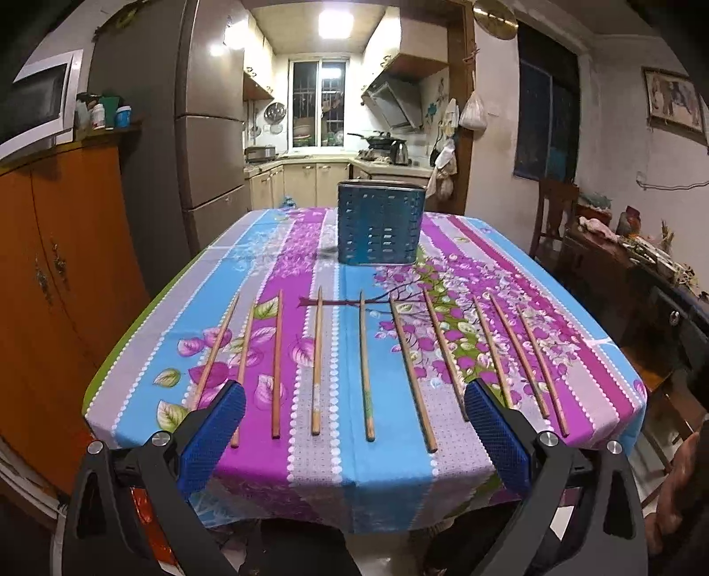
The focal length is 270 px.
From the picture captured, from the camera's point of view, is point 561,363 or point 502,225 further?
point 502,225

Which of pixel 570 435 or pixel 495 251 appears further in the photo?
pixel 495 251

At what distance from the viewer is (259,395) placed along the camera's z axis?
24.4 centimetres

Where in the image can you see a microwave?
(36, 104)

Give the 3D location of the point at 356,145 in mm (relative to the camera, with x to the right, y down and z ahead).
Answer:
(48, -2078, 3206)

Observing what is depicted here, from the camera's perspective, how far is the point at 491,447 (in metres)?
0.080

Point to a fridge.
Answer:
[208,133]

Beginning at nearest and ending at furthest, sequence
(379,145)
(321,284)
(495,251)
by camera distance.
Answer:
(321,284), (495,251), (379,145)

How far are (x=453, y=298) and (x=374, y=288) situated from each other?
0.123 metres

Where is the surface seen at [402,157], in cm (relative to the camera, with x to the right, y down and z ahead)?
(39.9, -116.8, 197.2)

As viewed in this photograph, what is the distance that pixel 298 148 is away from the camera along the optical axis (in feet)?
10.400

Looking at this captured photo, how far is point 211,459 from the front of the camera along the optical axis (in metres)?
0.074

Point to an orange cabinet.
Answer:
(53,275)

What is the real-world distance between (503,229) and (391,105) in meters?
1.631

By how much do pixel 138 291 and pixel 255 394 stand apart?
928 mm

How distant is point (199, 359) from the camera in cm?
27.5

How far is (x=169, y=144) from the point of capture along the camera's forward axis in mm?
666

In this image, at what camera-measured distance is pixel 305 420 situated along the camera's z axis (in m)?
0.223

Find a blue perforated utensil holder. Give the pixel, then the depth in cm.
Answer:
[380, 224], 44.1 cm

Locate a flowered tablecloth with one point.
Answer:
[590, 355]

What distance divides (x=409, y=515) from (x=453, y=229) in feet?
2.248

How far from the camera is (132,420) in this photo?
19.1 centimetres

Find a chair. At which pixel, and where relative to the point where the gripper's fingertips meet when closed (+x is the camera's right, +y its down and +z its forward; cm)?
(552,208), offset (149.3, -73.4, 143.1)
